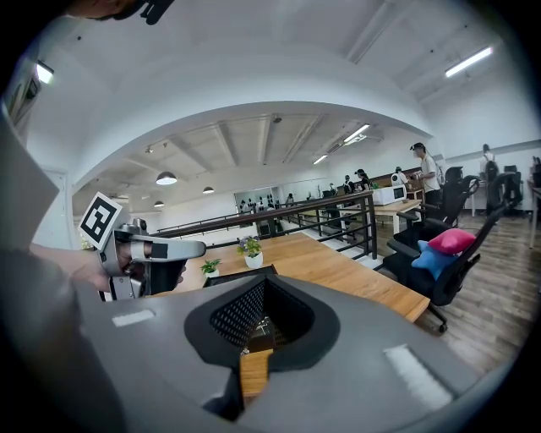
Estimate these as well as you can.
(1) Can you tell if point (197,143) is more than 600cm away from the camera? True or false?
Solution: False.
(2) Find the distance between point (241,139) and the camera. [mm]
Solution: 4268mm.
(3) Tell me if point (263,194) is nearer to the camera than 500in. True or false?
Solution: True.
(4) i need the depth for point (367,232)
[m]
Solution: 1.472m.
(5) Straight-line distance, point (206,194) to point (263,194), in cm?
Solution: 285.4cm.
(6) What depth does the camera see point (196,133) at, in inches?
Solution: 125.3in.
